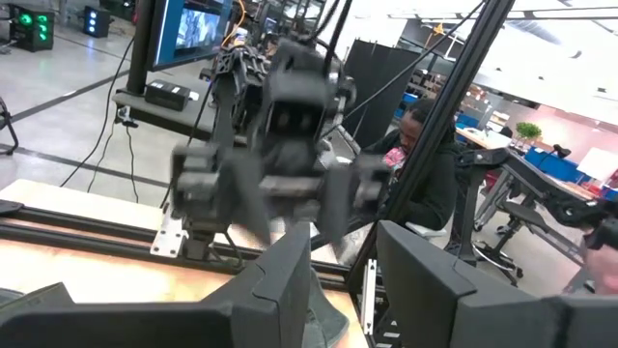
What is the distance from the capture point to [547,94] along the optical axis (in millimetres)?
4503

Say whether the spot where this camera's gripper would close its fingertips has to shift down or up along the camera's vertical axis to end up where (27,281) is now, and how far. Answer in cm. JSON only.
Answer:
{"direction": "down", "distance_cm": 14.3}

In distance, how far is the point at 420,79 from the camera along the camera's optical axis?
492.0 cm

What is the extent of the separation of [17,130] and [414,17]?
4970mm

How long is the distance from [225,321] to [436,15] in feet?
18.122

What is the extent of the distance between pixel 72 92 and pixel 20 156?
154.1cm

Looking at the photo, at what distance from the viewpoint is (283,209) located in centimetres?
27.2

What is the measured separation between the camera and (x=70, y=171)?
217.7 centimetres

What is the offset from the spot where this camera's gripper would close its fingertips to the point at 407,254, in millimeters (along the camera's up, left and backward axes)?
(0, -14, 31)

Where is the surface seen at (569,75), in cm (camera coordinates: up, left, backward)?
(142.8, -362.3, -435.3)

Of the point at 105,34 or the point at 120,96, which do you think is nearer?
the point at 120,96

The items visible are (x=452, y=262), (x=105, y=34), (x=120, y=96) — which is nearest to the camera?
(x=452, y=262)

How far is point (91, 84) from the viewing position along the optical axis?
370.7 centimetres

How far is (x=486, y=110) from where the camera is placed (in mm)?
4822

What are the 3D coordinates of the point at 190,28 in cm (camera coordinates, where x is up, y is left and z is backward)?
(49.3, 40.1, -102.9)

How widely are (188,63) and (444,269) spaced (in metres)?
1.250

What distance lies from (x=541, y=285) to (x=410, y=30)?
385.6 centimetres

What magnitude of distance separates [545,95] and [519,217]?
2.490 metres

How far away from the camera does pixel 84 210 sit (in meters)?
0.652

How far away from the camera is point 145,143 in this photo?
2906 mm

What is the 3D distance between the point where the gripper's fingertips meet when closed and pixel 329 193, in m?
0.140

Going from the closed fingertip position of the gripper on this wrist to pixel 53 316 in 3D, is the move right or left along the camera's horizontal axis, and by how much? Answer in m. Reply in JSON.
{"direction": "left", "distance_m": 0.040}

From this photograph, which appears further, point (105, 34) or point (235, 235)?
point (105, 34)

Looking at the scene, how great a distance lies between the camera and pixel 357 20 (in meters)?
5.040

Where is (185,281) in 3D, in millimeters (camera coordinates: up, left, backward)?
(-198, 240, -593)

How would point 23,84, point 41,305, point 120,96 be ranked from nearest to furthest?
point 41,305 → point 120,96 → point 23,84

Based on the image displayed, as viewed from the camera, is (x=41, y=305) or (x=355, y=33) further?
(x=355, y=33)
